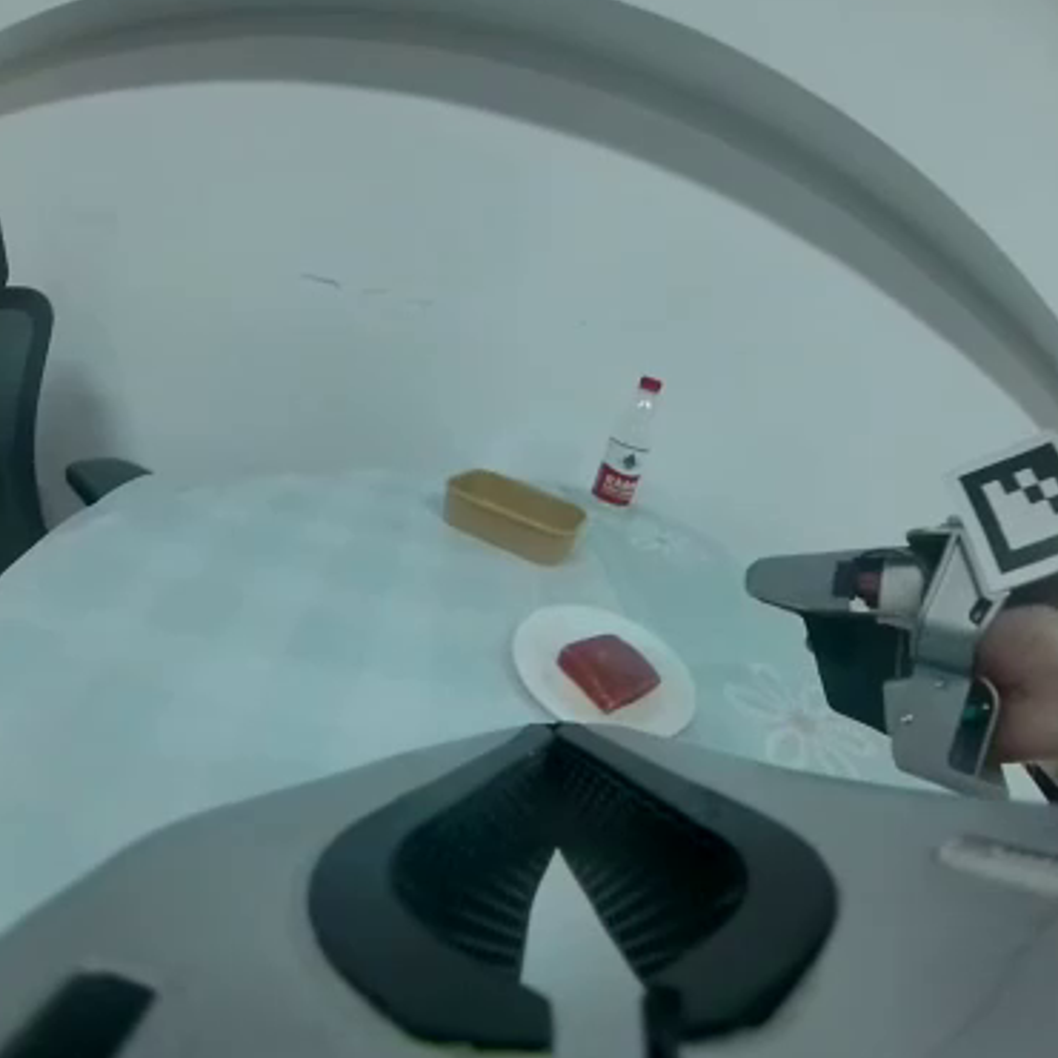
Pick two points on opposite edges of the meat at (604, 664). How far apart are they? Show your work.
Physical size ≈ 6.1 cm
Edge pixels: (582, 642), (638, 698)
Size in the image = √((638 - 582)² + (698 - 642)²) = 79 px
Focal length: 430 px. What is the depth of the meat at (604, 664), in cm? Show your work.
Depth = focal length × physical size / size in the image = 430 × 6.1 / 79 = 33.2 cm
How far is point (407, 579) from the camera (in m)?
0.38
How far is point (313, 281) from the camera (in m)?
0.66
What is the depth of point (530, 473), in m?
0.81
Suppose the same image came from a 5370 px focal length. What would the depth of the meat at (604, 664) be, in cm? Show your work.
Depth = focal length × physical size / size in the image = 5370 × 6.1 / 79 = 414.6 cm
